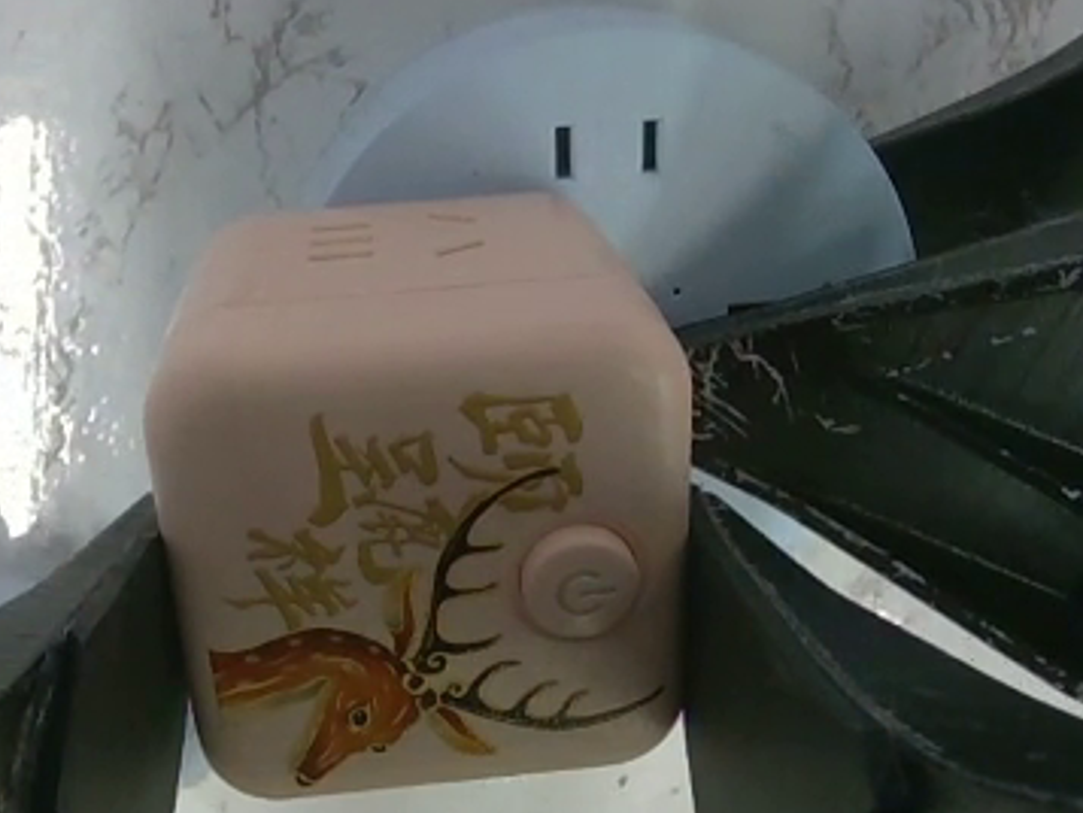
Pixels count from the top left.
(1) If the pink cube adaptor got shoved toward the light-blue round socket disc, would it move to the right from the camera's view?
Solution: yes
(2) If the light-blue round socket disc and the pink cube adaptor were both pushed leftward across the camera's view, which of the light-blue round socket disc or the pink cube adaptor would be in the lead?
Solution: the pink cube adaptor
